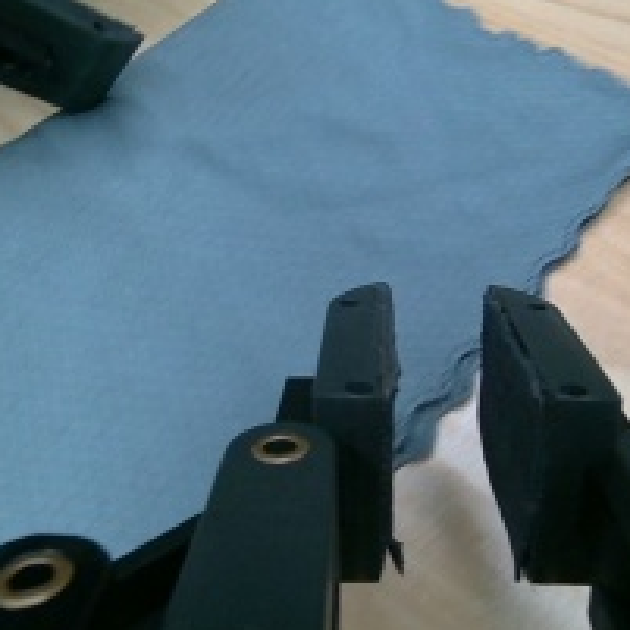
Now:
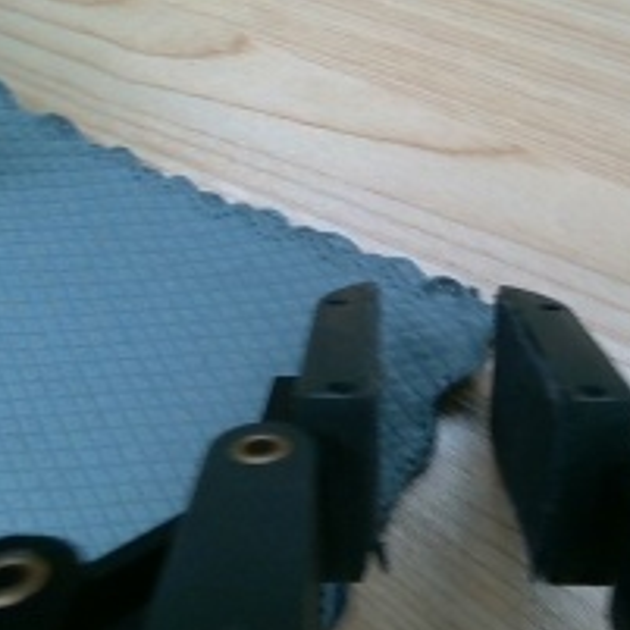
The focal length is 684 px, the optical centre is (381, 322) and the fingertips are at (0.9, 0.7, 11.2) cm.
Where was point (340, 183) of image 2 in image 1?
[572, 35]
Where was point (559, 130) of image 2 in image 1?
out of view
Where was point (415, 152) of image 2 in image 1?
[624, 25]
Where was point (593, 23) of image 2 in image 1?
out of view
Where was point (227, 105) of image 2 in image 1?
out of view
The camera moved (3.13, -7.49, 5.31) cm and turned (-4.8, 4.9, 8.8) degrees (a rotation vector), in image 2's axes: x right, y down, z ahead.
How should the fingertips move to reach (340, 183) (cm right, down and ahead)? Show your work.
Match in image 1: (572, 35)
Lens distortion: small
Corrected for the turn = (572, 35) rotated by (4.8, -4.9, -8.8) degrees = (466, -51)
Parallax in y = -51 − 183 = -234 px
Pixels from centre = -51 − 322 = -373 px
Depth = (focal length × move down − pixels from centre × move ahead) / parallax = (684 × (-7.49) − (-373) × 5.31) / (-234) = (-5123.16 − (-1980.63)) / (-234) = -3142.53 / (-234) = 13.4 cm
Right of the camera = (x − centre x) × depth / focal length = (340 − 381) × 13.4 / 684 = -0.8 cm
Down from the camera = (y − centre y) × depth / focal length = (183 − 322) × 13.4 / 684 = -2.7 cm
Offset = (right, down, depth) − fingertips = (-0.8, -2.7, 13.4) − (0.9, 0.7, 11.2) = (-1.7, -3.4, 2.2) cm
Between the fingers? no
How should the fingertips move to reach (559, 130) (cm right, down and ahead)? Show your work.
Match in image 1: out of view, so can't triangulate
Depth ≈ 13.7 cm
Right of the camera = (x − centre x) × depth / focal length = (559 − 381) × 13.7 / 684 = 3.6 cm
Down from the camera = (y − centre y) × depth / focal length = (130 − 322) × 13.7 / 684 = -3.8 cm
Offset = (right, down, depth) − fingertips = (3.6, -3.8, 13.7) − (0.9, 0.7, 11.2) = (2.7, -4.5, 2.5) cm
Between the fingers? no
